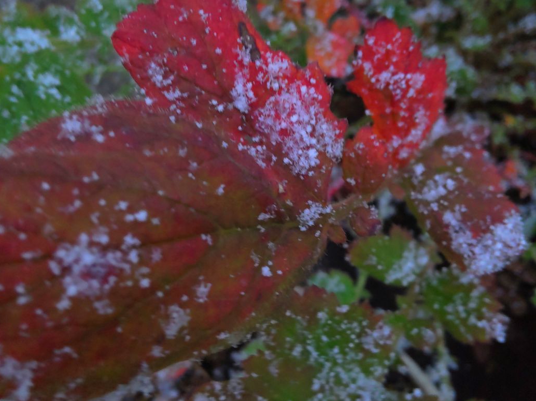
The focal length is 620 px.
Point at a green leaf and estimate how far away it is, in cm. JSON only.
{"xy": [391, 257], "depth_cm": 13.3}
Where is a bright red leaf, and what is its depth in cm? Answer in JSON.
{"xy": [398, 89], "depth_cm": 11.4}
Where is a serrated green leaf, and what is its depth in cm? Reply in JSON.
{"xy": [464, 307], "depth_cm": 13.2}
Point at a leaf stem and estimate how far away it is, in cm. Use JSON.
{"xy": [419, 375], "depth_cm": 14.3}
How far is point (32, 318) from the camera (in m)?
0.071
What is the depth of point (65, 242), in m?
0.072
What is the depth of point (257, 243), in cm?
8.8
